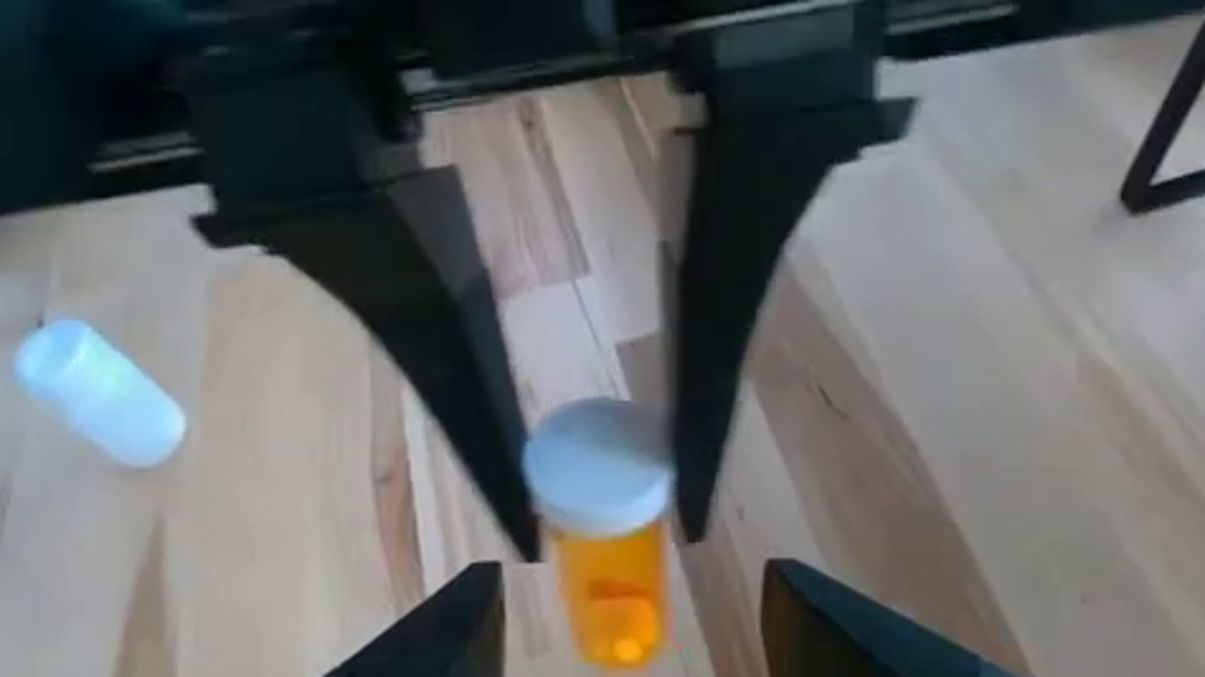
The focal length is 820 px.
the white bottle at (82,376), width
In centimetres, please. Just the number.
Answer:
3.3
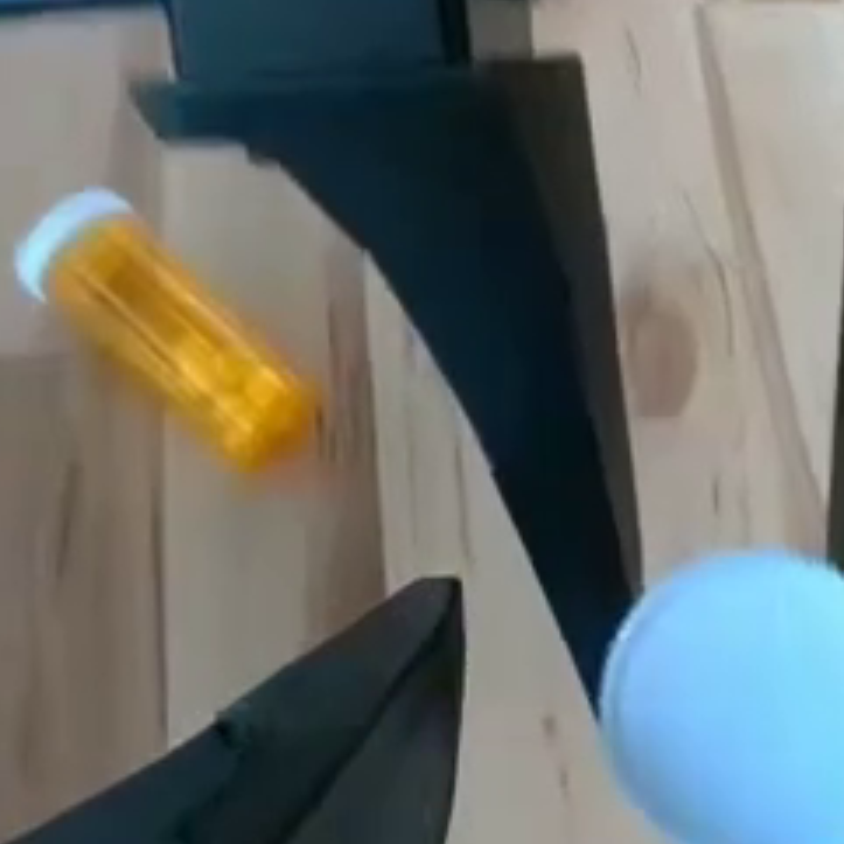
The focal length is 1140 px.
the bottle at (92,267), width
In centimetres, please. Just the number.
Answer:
2.3
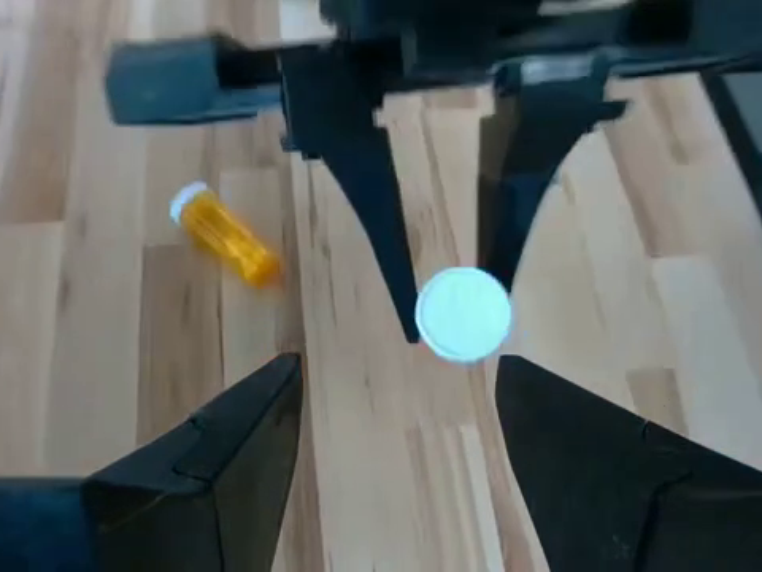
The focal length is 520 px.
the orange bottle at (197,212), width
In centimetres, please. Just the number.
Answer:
2.2
